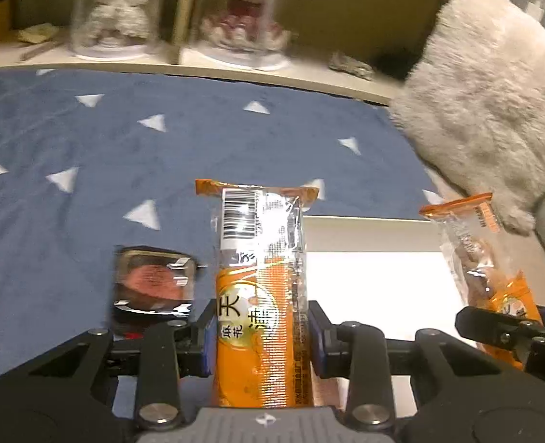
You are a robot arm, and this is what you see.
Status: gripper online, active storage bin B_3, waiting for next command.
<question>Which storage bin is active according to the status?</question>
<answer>Bin B_3</answer>
<question>At what distance from the camera does the dark wrapped cake located at (x=152, y=286) appear, in cm? Tell me briefly.</question>
<answer>Roughly 29.1 centimetres from the viewpoint.</answer>
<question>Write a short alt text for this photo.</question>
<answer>A black gripper holds an orange and clear package above a blue cloth with white triangles.</answer>
<question>What's the distance from my viewpoint to the point at (x=378, y=263), in cm? Answer in a sentence.</question>
<answer>The point at (x=378, y=263) sits about 40.8 centimetres away.</answer>
<question>Does the furry cushion located at (x=501, y=98) or the point at (x=125, y=241) sit farther from the camera? Answer in a sentence.</question>
<answer>That's the furry cushion located at (x=501, y=98).</answer>
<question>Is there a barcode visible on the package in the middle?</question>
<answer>Yes, near its top.</answer>
<question>Which is further off, the point at (x=101, y=325) or the blue triangle-print quilt located at (x=81, y=142)? Answer in a sentence.</question>
<answer>My answer is the blue triangle-print quilt located at (x=81, y=142).</answer>
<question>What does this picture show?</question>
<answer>Black gripper jaws are around a shiny orange package, with a white box, another orange package, a dark wrapped item and a fluffy pale object nearby on or around a blue patterned cloth.</answer>
